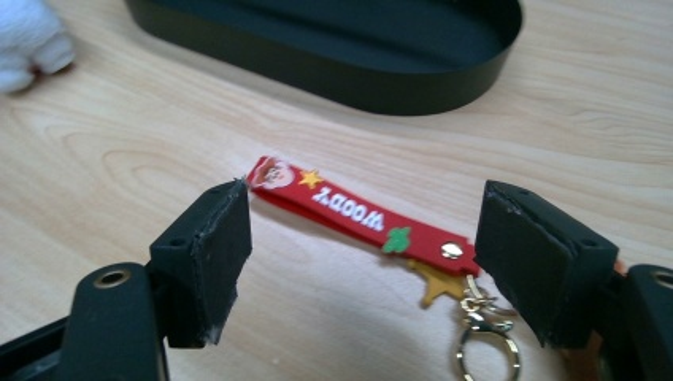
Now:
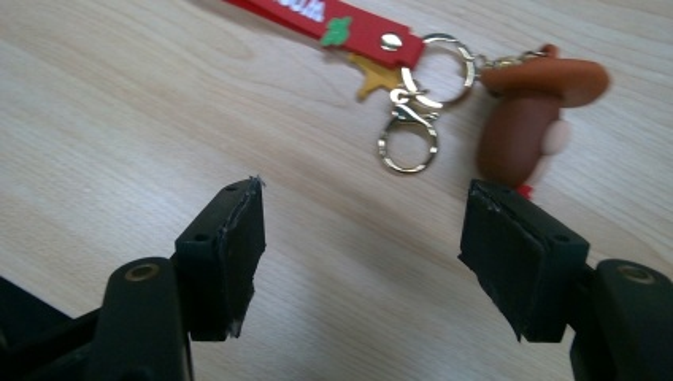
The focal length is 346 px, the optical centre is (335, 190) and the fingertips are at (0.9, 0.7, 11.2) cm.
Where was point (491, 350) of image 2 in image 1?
out of view
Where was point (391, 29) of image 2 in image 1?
[449, 239]
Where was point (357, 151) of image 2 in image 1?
[431, 366]
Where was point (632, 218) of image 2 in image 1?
out of view
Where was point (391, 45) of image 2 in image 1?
[451, 253]
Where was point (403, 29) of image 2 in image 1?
[461, 239]
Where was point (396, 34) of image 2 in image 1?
[455, 243]
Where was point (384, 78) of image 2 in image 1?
[448, 285]
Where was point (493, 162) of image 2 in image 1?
out of view
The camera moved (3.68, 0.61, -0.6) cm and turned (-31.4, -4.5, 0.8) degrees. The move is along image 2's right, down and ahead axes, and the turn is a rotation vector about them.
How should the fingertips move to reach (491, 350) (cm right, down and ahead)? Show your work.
In image 1: out of view, so can't triangulate
Depth ~ 13.4 cm
Right of the camera = (x - centre x) * depth / focal length = (491 - 335) * 13.4 / 346 = 6.0 cm
Down from the camera = (y - centre y) * depth / focal length = (350 - 190) * 13.4 / 346 = 6.2 cm
From the fingertips = (right, down, depth) - fingertips = (6.0, 6.2, 13.4) - (0.9, 0.7, 11.2) = (5.1, 5.5, 2.2) cm
Between the fingers? no
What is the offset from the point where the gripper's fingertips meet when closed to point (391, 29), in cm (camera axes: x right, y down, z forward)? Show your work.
In image 1: (449, 239)
Lens distortion: small
Corrected for the turn = (449, 239) rotated by (31.4, 4.5, -0.8) degrees = (491, 37)
Shift in x = 491 - 391 = 100 px
Pixels from centre = 491 - 335 = 156 px
Depth = (focal length * move right - pixels from centre * move ahead) / shift = (346 * 3.68 - 156 * (-0.6)) / 100 = (1273.28 - (-93.6)) / 100 = 1366.88 / 100 = 13.7 cm
Right of the camera = (x - centre x) * depth / focal length = (391 - 335) * 13.7 / 346 = 2.2 cm
Down from the camera = (y - centre y) * depth / focal length = (29 - 190) * 13.7 / 346 = -6.4 cm
From the fingertips = (right, down, depth) - fingertips = (2.2, -6.4, 13.7) - (0.9, 0.7, 11.2) = (1.3, -7.1, 2.5) cm
Between the fingers? no
